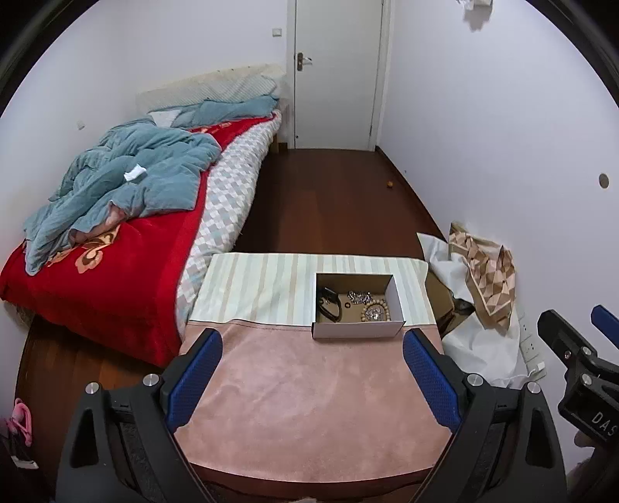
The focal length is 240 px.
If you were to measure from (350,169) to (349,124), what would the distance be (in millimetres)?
592

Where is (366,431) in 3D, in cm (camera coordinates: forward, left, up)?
(34.2, -10.0, -30.5)

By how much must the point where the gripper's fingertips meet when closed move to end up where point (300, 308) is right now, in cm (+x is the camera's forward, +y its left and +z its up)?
(39.1, 2.3, -6.7)

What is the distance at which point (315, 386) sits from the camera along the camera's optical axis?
40.5 centimetres

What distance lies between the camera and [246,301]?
0.528 m

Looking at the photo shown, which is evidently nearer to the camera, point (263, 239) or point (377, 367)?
point (377, 367)

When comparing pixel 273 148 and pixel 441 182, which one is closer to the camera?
pixel 441 182

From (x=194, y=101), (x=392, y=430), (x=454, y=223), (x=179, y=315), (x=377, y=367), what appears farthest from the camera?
(x=194, y=101)

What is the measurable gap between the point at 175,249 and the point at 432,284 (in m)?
0.986

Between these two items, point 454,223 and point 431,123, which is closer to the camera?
point 454,223

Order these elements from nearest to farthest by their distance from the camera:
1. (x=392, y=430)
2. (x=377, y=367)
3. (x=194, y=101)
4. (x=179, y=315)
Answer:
1. (x=392, y=430)
2. (x=377, y=367)
3. (x=179, y=315)
4. (x=194, y=101)

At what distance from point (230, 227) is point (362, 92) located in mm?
2064

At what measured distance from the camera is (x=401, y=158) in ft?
5.838

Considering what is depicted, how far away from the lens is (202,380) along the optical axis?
85mm

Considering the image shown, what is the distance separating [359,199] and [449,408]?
5.564 feet

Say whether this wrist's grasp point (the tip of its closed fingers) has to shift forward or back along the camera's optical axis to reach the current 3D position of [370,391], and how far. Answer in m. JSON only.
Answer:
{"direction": "forward", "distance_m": 0.266}

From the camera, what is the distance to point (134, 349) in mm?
552

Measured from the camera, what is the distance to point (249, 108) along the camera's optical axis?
1.560 m

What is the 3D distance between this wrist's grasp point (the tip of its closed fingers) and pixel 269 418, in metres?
0.343

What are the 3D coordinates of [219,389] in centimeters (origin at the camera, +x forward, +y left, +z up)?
(38.6, 17.7, -24.2)

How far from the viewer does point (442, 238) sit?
50.86 inches

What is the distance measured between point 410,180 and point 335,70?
1276 mm

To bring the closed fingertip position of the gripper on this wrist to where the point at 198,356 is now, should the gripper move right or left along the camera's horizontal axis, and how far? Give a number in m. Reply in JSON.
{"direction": "left", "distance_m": 0.047}

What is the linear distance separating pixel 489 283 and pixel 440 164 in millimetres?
830

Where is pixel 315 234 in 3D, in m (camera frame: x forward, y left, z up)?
(1.372, -0.023, 0.167)

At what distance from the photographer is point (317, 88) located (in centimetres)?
181.2

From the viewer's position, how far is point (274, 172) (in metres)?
1.895
